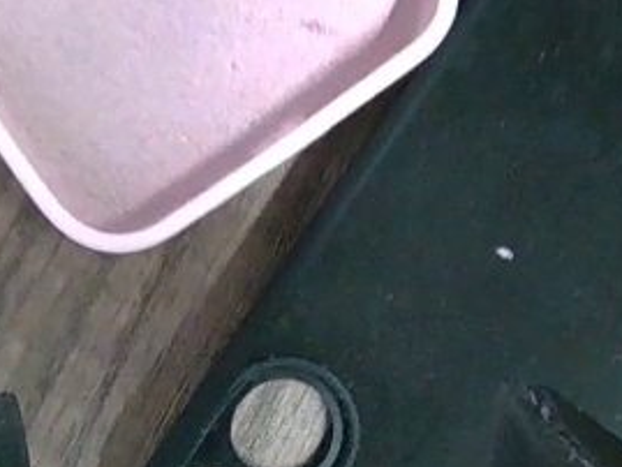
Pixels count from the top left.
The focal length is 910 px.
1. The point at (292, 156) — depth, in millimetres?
The camera is separated from the point at (292, 156) by 152 millimetres.
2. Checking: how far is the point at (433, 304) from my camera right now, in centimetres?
Looking through the camera, the point at (433, 304) is about 15.3 centimetres away.
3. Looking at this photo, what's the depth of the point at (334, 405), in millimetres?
From where the picture was taken, the point at (334, 405) is about 154 millimetres away.
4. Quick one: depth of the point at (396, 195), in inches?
Along the camera's viewing axis, the point at (396, 195) is 5.9 inches out.
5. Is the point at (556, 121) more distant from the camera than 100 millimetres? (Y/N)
Y
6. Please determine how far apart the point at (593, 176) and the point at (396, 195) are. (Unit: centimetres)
The vector from the point at (593, 176) to the point at (396, 195) has a length of 3.3 centimetres.
